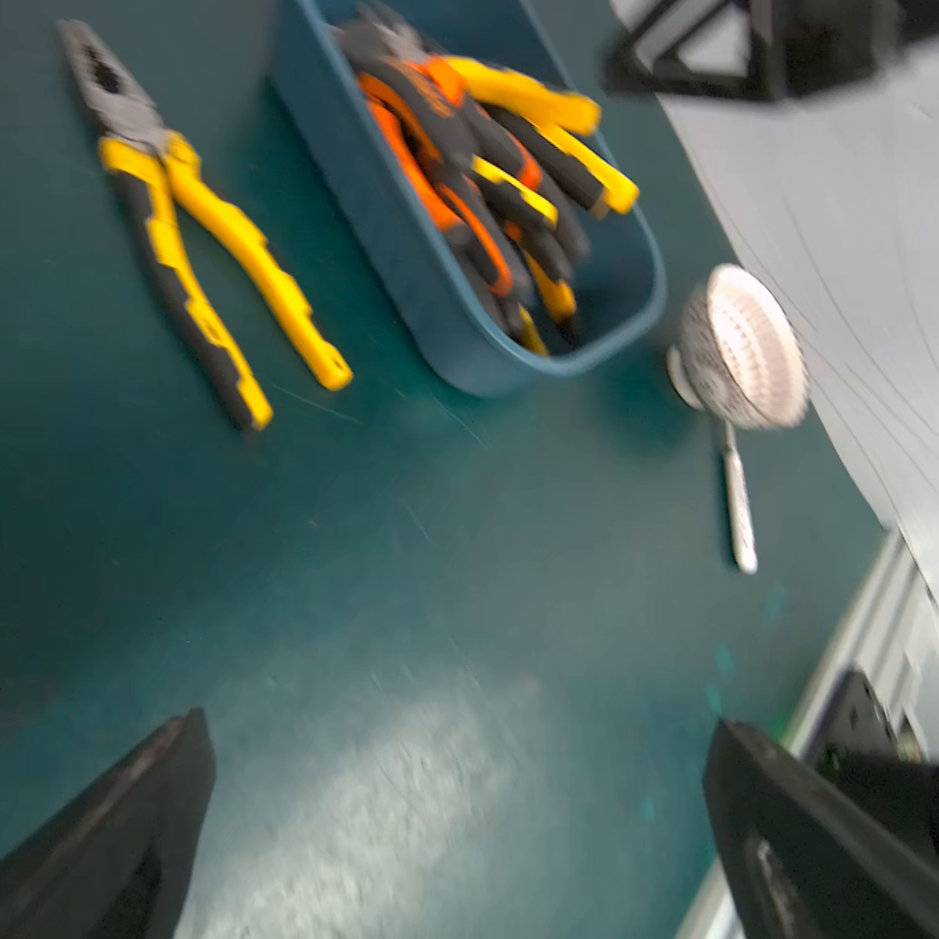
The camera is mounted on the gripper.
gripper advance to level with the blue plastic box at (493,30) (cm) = 35
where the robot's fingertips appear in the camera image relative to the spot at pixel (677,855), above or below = above
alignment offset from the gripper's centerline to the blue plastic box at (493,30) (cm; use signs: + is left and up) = -2, 16
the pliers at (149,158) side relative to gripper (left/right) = left
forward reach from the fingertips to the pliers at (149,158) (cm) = 18
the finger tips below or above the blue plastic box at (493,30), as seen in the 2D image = below
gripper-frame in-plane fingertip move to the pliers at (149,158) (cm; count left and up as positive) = 13, 9
